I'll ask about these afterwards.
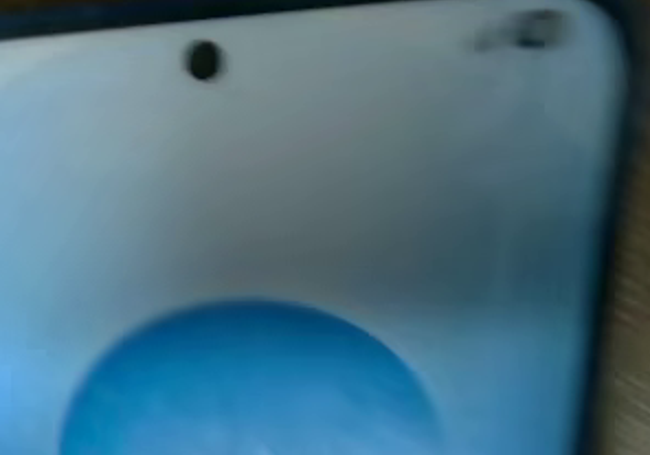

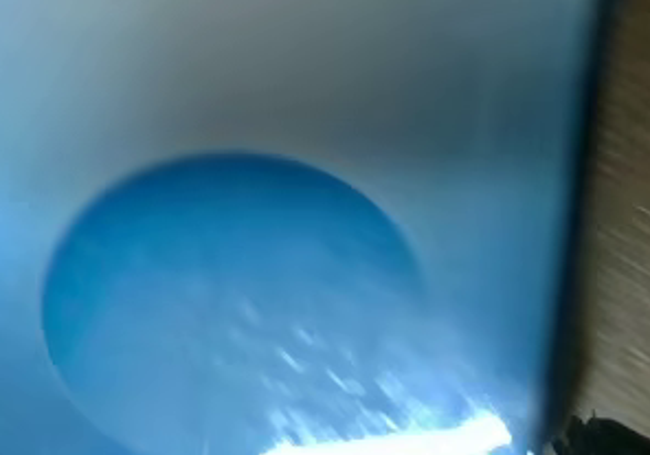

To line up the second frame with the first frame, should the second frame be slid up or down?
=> Down.
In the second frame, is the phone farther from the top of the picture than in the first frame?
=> No.
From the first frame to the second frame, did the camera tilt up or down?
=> Down.
